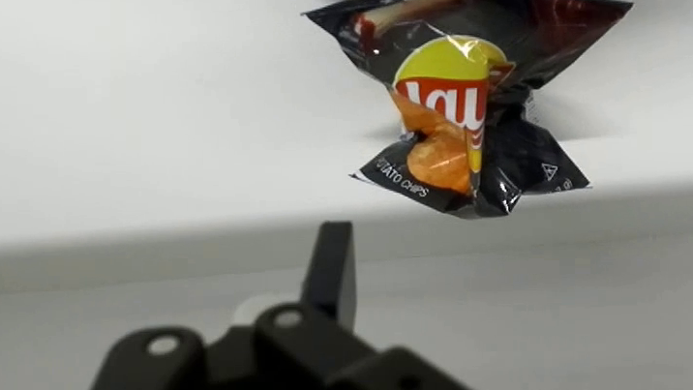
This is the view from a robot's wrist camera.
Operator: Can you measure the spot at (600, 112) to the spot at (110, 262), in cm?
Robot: Straight line: 36.6 centimeters.
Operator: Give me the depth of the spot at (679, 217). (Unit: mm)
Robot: I'd estimate 487 millimeters.
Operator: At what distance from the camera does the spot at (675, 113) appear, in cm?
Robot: About 38.5 centimeters.
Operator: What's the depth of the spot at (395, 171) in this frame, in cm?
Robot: That's 35.3 centimeters.
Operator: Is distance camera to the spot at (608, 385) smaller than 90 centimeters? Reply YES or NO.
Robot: YES
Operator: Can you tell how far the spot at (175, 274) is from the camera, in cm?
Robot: Roughly 56.1 centimeters.
